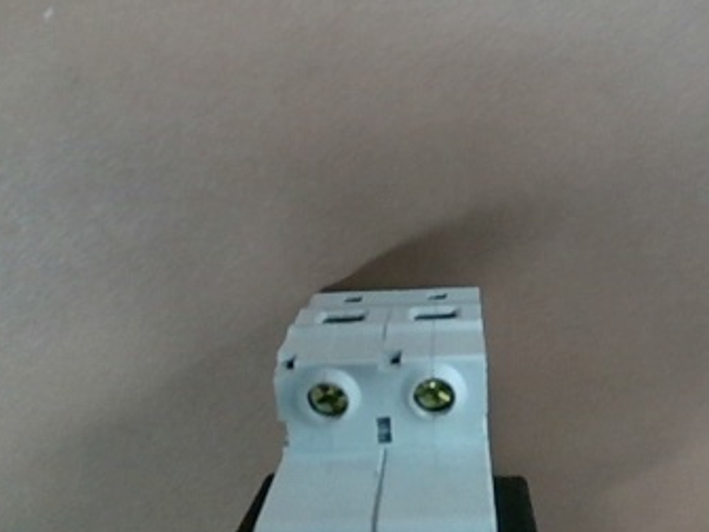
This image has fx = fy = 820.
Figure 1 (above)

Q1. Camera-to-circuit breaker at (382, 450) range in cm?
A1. 14 cm

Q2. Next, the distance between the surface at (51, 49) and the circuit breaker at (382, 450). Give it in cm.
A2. 10 cm

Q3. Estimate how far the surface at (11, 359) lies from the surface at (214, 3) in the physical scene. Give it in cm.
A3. 9 cm

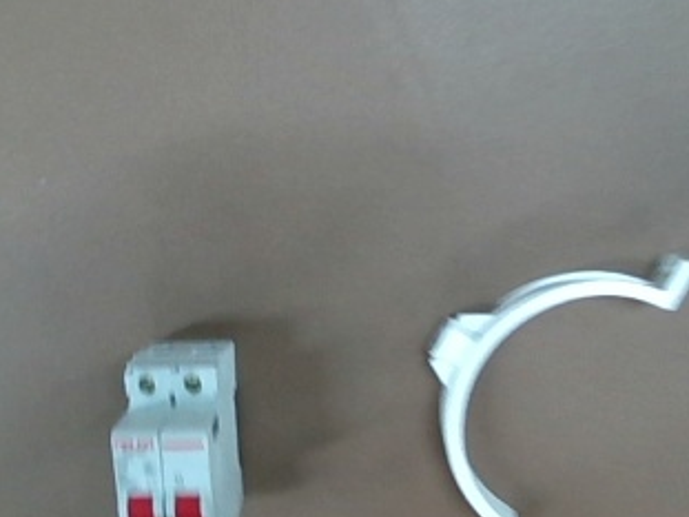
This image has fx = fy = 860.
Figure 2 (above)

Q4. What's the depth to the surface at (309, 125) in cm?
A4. 34 cm

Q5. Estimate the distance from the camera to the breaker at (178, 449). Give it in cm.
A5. 31 cm

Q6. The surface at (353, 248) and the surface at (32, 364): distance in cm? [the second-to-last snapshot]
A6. 8 cm

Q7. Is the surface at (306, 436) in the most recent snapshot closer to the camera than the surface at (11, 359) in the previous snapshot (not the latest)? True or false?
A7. False

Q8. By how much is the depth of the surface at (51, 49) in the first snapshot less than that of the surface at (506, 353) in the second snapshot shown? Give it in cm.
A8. 19 cm

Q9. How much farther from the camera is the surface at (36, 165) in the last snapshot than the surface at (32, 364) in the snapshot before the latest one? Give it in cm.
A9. 16 cm

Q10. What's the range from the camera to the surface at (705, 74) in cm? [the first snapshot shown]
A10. 16 cm

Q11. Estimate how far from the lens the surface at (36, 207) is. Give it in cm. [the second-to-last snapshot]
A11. 18 cm

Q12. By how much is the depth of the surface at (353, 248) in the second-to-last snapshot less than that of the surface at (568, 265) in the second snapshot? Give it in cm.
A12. 18 cm

